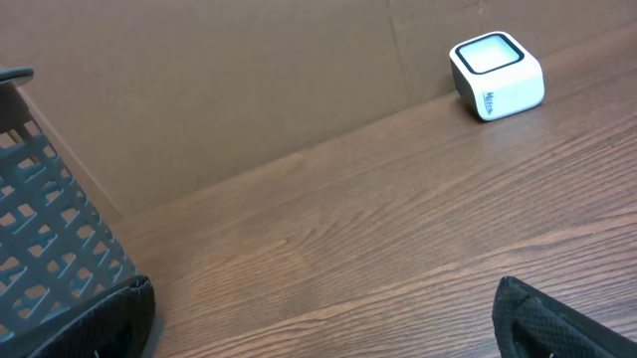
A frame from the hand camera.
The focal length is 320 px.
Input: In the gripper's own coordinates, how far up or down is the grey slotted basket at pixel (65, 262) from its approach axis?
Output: Down 10.0 centimetres.
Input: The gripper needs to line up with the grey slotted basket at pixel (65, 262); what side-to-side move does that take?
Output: Left 20.4 centimetres.
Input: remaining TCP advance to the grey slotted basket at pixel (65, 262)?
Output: Roughly 13.0 centimetres.
